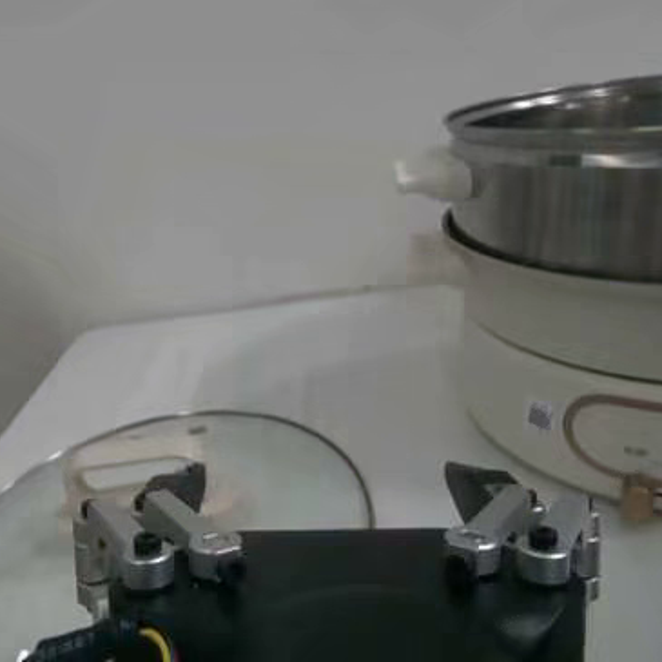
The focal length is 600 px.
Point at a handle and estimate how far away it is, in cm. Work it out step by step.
Pixel: (432, 175)
Endpoints: (396, 174), (470, 174)
Apparent span = 470 - 396 = 74 px
True span ≈ 4.7 cm
Depth = focal length × true span / apparent span = 600 × 4.7 / 74 = 38.1 cm
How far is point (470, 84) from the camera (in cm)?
64.3
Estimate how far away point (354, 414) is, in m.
0.492
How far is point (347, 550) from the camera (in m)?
0.160
